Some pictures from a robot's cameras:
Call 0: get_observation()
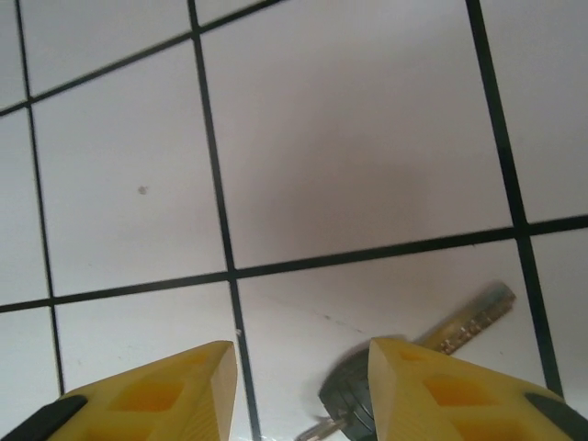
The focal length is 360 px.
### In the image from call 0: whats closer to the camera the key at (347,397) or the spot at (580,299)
The spot at (580,299)

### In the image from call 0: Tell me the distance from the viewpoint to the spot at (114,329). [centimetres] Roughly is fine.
16 cm

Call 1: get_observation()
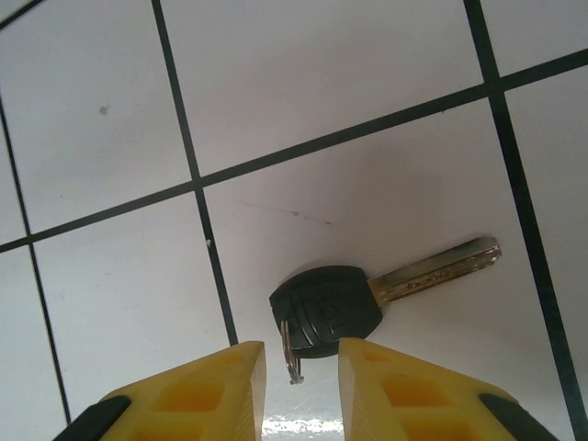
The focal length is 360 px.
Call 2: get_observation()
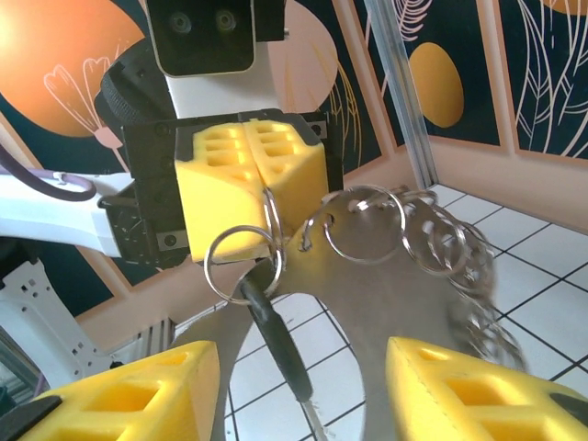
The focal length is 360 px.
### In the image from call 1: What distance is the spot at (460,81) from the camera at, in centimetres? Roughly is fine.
10 cm

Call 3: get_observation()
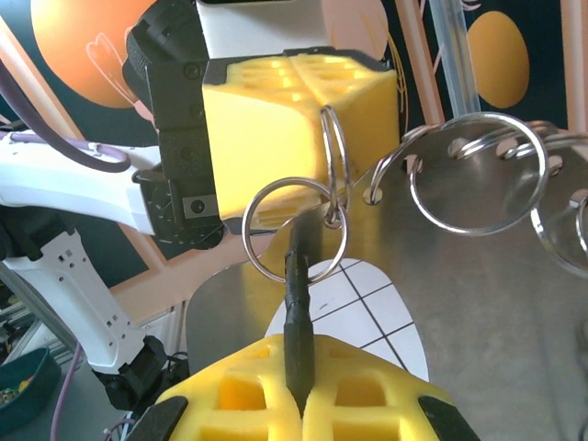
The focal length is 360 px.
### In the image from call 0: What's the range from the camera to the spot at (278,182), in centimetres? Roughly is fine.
14 cm

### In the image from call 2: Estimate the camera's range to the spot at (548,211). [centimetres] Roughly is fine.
63 cm

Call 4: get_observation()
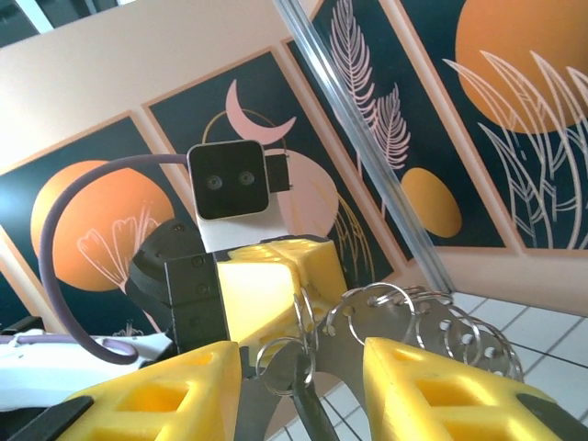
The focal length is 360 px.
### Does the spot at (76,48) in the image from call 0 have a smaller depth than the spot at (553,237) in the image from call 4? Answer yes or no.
Yes

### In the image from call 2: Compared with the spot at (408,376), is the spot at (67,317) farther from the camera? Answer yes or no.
Yes

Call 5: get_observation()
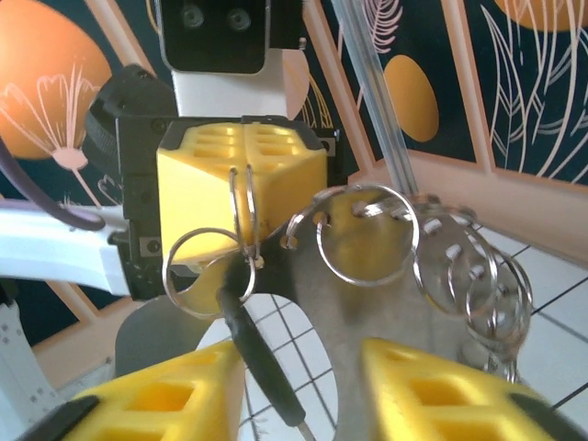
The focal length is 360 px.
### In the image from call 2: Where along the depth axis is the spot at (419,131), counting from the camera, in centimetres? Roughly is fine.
86 cm

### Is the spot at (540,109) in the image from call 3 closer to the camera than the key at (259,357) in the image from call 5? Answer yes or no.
No

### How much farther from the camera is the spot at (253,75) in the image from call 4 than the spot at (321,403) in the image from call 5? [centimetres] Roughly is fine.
34 cm

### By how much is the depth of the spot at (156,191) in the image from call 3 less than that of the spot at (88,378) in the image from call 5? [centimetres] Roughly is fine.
51 cm

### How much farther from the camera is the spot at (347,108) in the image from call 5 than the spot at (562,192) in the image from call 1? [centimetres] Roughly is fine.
70 cm

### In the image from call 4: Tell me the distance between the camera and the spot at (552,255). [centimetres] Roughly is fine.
61 cm

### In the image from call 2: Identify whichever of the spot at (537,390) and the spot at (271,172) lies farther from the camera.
The spot at (271,172)

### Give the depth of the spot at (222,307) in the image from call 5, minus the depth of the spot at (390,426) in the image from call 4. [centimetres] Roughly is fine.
2 cm

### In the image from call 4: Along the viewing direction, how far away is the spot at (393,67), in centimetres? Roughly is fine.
69 cm

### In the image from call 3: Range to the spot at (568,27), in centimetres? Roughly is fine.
52 cm

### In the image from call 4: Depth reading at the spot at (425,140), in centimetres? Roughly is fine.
72 cm

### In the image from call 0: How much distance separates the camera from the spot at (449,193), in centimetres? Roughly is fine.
12 cm

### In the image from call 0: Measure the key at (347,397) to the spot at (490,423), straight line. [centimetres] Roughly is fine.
7 cm

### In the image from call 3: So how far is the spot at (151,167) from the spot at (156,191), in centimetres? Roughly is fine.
4 cm

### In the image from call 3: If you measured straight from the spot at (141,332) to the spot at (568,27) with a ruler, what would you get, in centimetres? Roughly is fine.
76 cm

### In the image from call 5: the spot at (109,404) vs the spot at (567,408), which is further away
The spot at (567,408)

